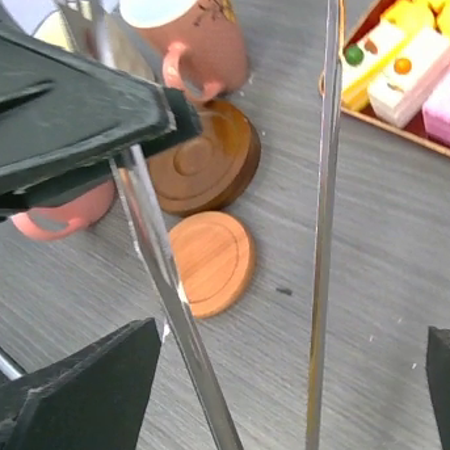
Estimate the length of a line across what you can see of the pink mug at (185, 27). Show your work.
Physical size ≈ 7.4 cm
Opposite edges: (150, 43), (232, 8)
Apparent size = √((232 − 150)² + (43 − 8)²) = 89 px
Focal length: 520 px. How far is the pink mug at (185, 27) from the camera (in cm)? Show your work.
Distance from the camera = focal length × physical size ÷ apparent size = 520 × 7.4 ÷ 89 = 43.2 cm
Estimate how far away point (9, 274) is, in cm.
49.9
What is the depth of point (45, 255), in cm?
49.0
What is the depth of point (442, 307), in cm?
34.1
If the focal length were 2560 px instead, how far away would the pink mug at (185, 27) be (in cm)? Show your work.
Distance from the camera = focal length × physical size ÷ apparent size = 2560 × 7.4 ÷ 89 = 212.9 cm
